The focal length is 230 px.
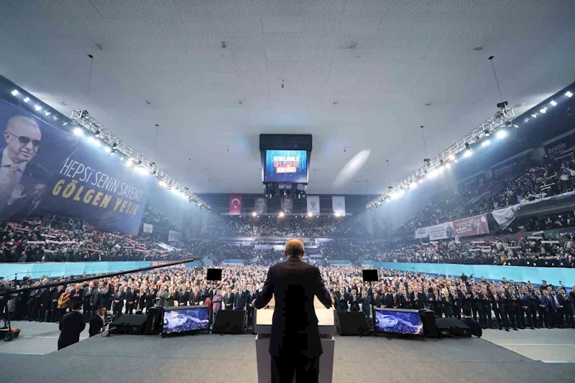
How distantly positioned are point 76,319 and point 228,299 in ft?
14.8

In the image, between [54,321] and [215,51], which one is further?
[54,321]

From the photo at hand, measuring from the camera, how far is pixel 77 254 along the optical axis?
32.5ft

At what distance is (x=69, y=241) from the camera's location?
943 centimetres

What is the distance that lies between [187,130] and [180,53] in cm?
368

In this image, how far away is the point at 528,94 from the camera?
653 cm

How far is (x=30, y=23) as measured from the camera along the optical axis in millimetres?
4543

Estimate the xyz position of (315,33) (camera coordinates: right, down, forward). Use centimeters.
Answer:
(56, -313, 462)

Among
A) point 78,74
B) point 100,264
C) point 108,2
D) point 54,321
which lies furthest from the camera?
point 100,264

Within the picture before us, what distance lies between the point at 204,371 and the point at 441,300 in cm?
775

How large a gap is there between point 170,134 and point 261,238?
1541 cm

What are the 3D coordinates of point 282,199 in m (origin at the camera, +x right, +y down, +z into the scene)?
(-0.33, 0.57, 16.72)

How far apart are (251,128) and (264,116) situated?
0.98m

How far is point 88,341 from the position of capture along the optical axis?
4.62 meters

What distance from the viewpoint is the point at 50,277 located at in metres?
8.78

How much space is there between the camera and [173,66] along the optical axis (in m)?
5.55

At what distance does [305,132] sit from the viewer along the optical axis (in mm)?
8492

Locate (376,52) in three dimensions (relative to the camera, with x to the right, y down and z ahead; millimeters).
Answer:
(1942, -3025, 5074)

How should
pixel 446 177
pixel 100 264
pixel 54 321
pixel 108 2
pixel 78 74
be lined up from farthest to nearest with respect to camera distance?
pixel 446 177, pixel 100 264, pixel 54 321, pixel 78 74, pixel 108 2

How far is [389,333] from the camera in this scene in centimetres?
543

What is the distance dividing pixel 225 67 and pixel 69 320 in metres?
6.13

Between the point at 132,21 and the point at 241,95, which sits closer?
the point at 132,21

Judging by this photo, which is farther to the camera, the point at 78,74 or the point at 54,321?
the point at 54,321
